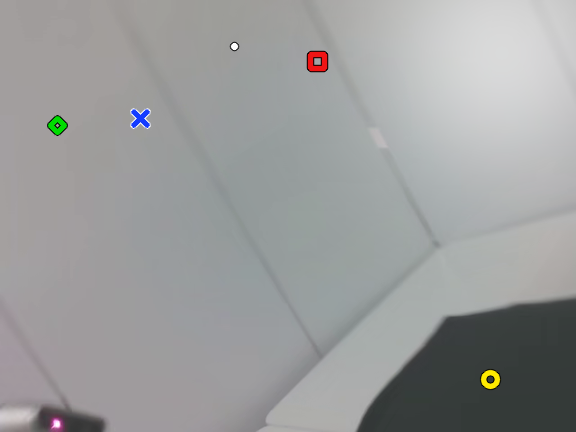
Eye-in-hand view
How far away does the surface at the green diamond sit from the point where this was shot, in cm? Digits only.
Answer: 87.4
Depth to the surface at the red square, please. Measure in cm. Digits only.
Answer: 116.9
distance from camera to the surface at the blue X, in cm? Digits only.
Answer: 94.7
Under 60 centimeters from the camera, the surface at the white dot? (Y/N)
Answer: N
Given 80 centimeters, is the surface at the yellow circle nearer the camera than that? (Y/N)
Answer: Y
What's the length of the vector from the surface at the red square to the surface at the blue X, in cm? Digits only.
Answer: 41.8
